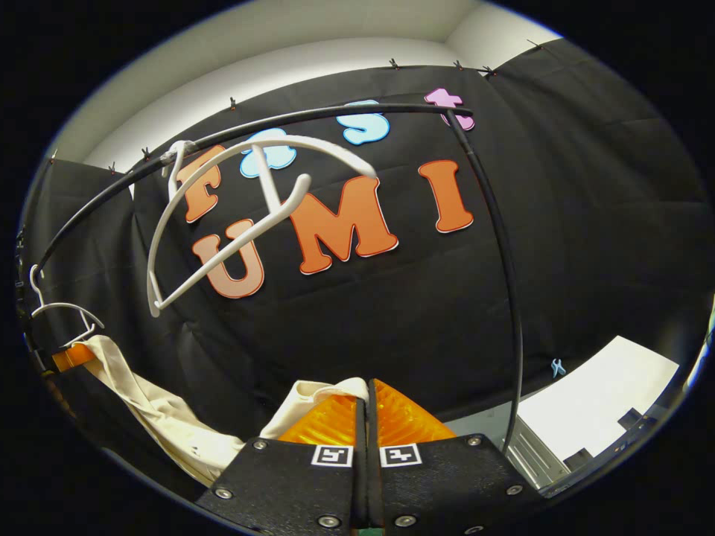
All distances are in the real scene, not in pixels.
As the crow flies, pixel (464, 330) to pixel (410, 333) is 222 millimeters.
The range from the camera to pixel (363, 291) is 845 millimeters.
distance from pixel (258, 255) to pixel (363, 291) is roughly 425 millimeters
